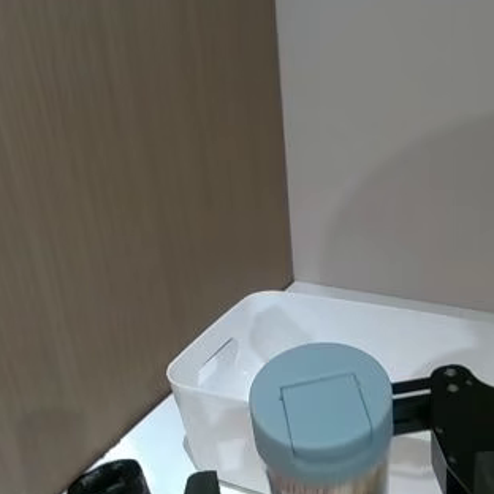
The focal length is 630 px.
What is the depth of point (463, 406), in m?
0.266
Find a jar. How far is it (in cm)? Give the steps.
Position in the image: (322, 401)
Endpoints: (260, 456), (387, 456)
Span in the image = 387 - 260 = 127 px
Actual span ≈ 4.4 cm
Depth = focal length * actual span / span in the image = 630 * 4.4 / 127 = 21.8 cm
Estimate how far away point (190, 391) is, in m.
0.544
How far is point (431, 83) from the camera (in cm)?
77.2
